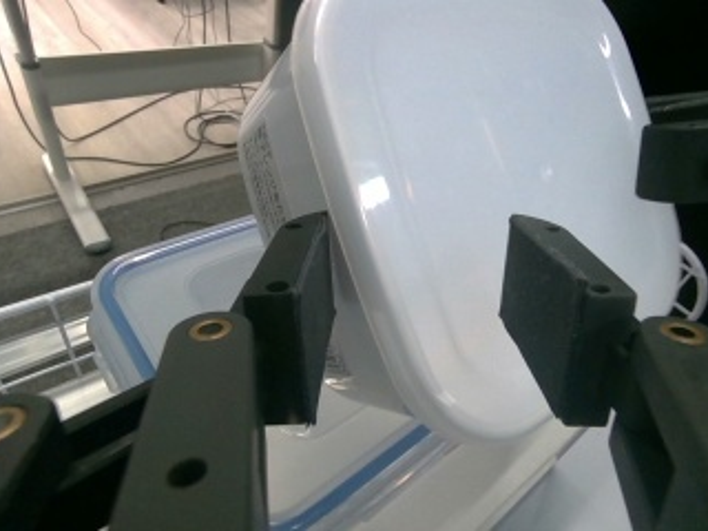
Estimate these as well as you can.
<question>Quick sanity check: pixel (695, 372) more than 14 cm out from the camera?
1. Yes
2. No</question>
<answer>2. No</answer>
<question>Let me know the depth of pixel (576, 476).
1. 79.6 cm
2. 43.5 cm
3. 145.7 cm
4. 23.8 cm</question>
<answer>2. 43.5 cm</answer>
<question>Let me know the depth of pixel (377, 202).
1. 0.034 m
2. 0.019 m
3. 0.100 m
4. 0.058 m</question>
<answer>3. 0.100 m</answer>
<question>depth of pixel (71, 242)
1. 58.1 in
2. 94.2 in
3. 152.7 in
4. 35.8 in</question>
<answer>1. 58.1 in</answer>
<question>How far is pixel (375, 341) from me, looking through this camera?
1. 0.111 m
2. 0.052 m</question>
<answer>1. 0.111 m</answer>
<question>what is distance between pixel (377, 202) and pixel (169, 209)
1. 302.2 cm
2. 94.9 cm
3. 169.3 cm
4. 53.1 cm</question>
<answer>3. 169.3 cm</answer>
